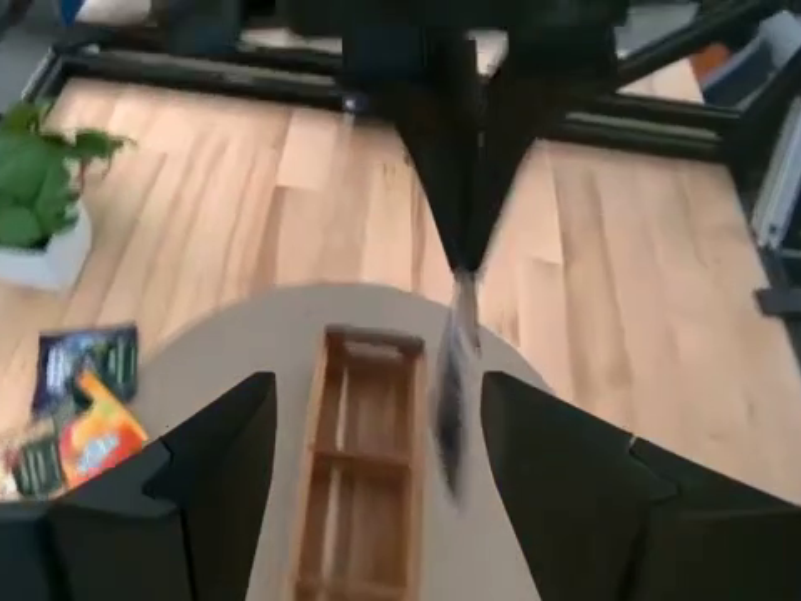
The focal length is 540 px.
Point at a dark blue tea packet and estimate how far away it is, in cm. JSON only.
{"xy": [100, 349], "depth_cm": 42.0}
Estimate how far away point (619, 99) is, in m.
0.598
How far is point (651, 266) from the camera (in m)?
0.505
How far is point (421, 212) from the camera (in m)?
0.519
